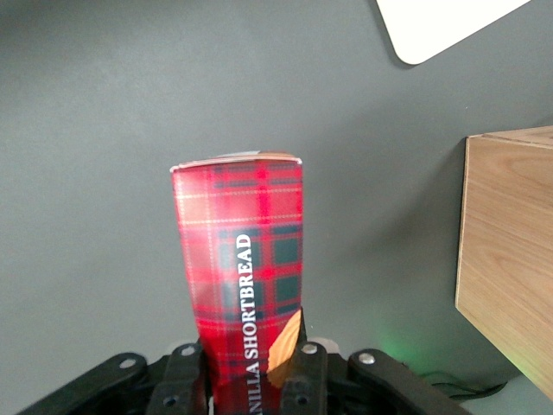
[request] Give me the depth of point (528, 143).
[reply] 0.432 m, roughly.
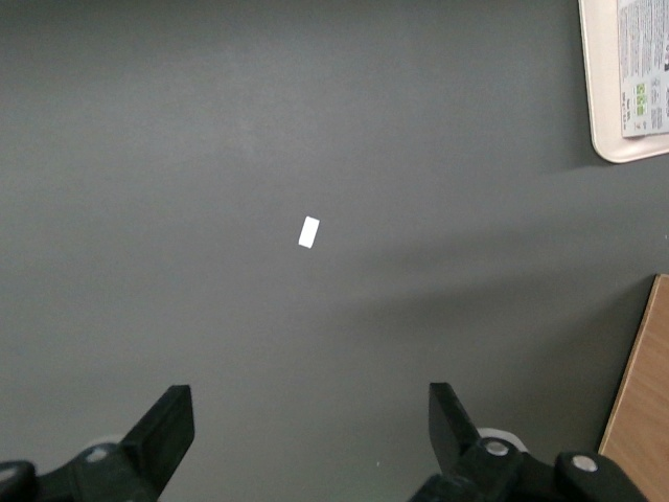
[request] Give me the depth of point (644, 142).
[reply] 0.479 m, roughly.
